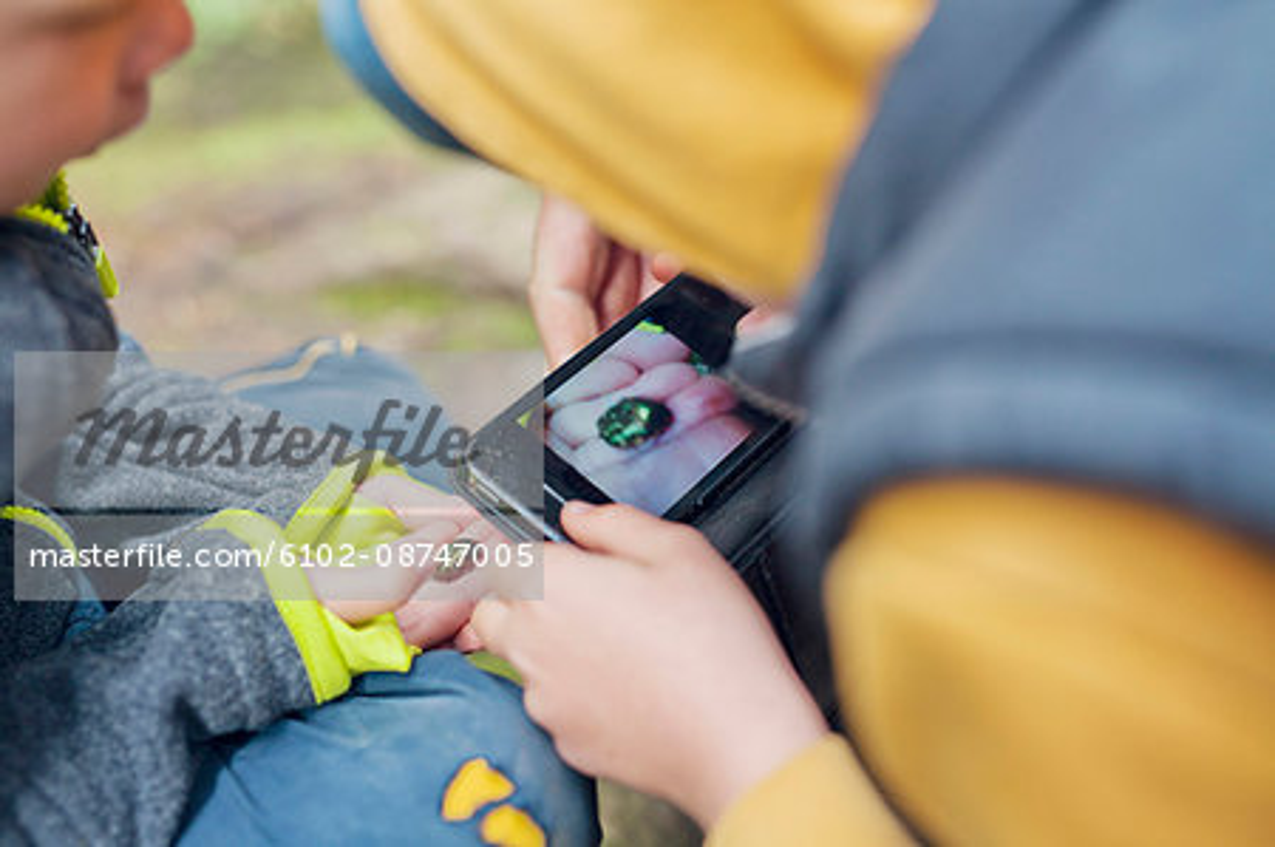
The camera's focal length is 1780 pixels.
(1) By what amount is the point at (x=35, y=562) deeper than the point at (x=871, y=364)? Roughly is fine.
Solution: by 22 centimeters
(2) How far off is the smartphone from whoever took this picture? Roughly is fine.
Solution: 60 centimeters.
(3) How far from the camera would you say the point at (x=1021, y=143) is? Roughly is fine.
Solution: Looks like 37 centimeters.
